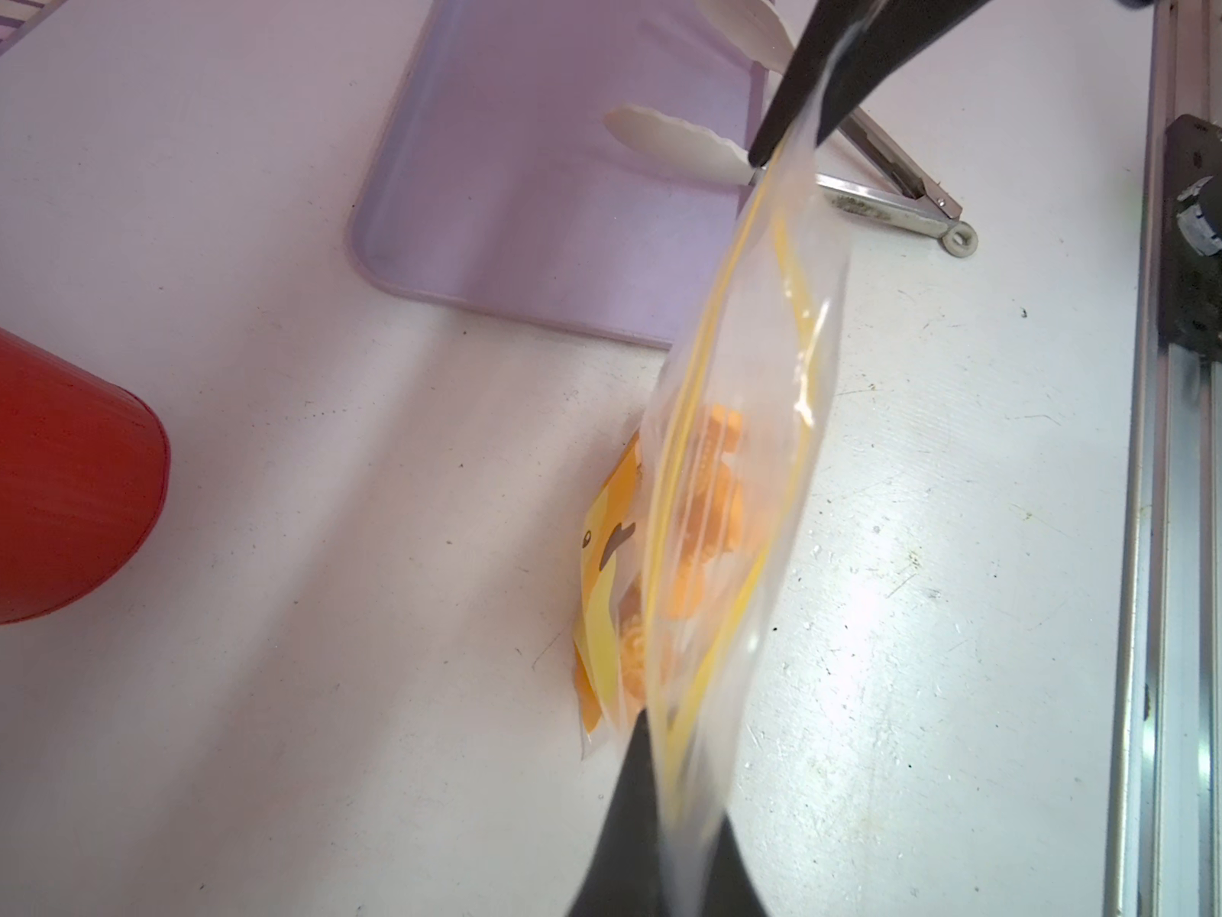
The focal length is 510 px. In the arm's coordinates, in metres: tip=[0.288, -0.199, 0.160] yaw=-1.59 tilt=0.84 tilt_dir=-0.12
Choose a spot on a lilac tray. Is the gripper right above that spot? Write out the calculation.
Lilac tray: pixel (514, 218)
Where the gripper would land: (625, 691)
Error right in the image ~ -0.072 m
Error up in the image ~ 0.245 m
Image right, in the arm's axes = (cos(yaw), sin(yaw)) = (cos(-1.59), sin(-1.59)) = (-0.019, -1.000)
Image up, in the arm's axes = (-sin(yaw), cos(yaw)) = (1.000, -0.019)
Move = error right * image right + error up * image up = -0.072 * (-0.019, -1.000) + 0.245 * (1.000, -0.019) = (0.246, 0.067) m
Target = tip + move = (0.288, -0.199) + (0.246, 0.067) = (0.534, -0.132) m
Distance to move = sqrt(0.246**2 + 0.067**2) = 0.255 m
Lined up (within 0.02 m)? 0.255 >= 0.02, so no
